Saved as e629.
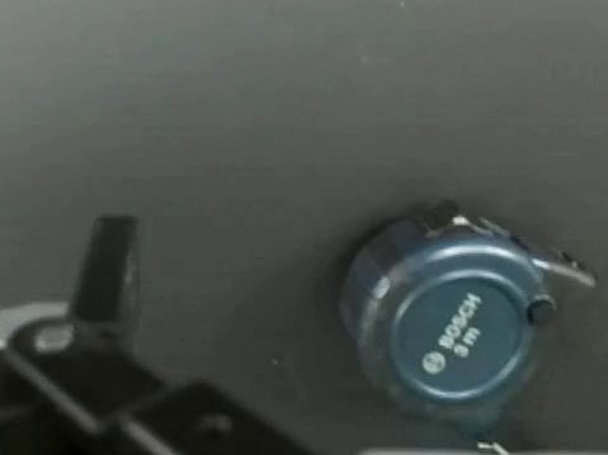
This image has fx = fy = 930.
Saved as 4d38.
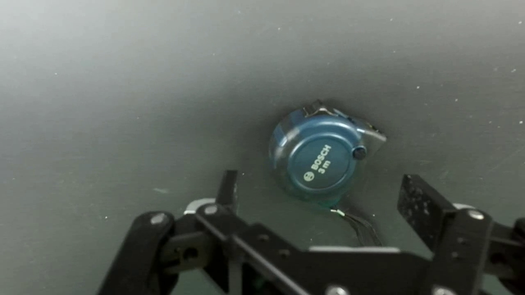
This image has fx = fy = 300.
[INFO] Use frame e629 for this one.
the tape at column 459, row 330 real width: 0.06 m
